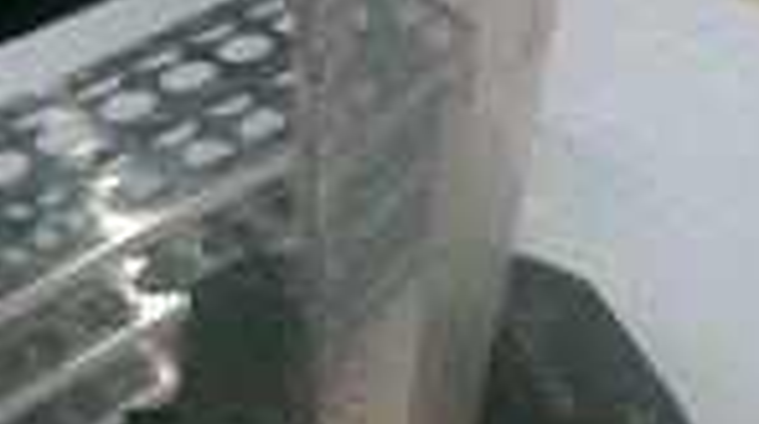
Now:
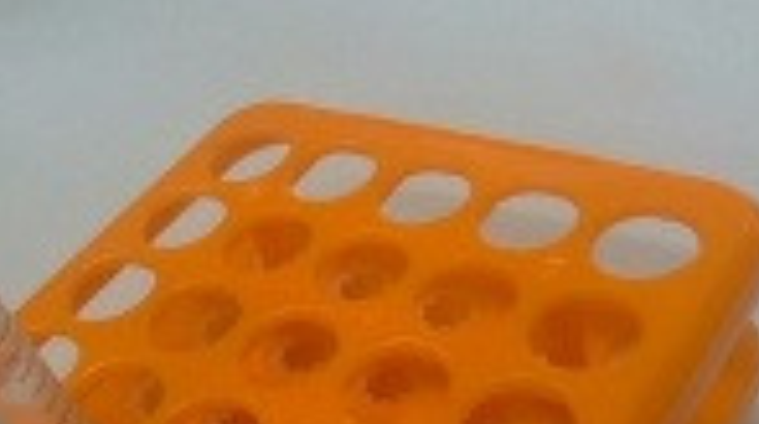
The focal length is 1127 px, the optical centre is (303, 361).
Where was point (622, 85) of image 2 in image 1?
out of view
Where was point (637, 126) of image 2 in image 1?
out of view
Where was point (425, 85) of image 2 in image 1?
out of view
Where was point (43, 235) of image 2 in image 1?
out of view
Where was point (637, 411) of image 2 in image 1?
out of view
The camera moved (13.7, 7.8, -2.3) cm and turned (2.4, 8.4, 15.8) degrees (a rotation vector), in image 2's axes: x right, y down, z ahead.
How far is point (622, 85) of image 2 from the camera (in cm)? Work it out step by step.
Match in image 1: out of view, so can't triangulate
Depth ≈ 30.9 cm
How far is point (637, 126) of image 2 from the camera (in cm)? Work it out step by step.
Match in image 1: out of view, so can't triangulate
Depth ≈ 29.4 cm
